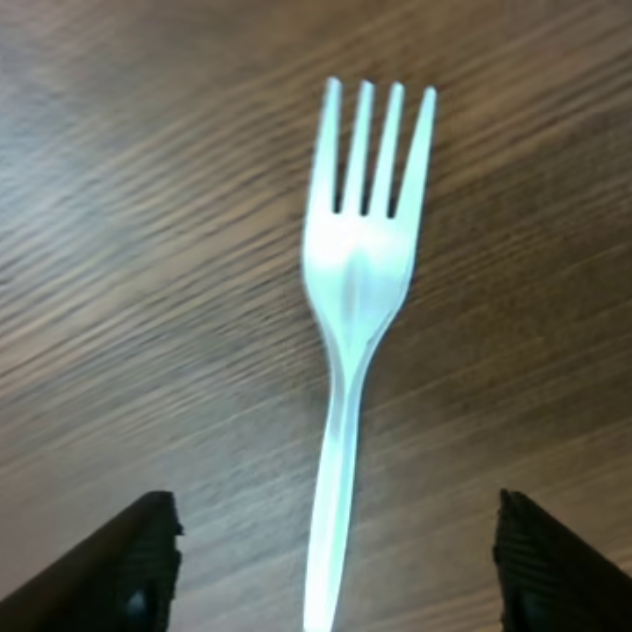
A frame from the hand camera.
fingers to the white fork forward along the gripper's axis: 5.9 centimeters.
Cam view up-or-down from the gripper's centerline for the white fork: Up.
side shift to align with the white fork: 0.6 centimeters to the right.
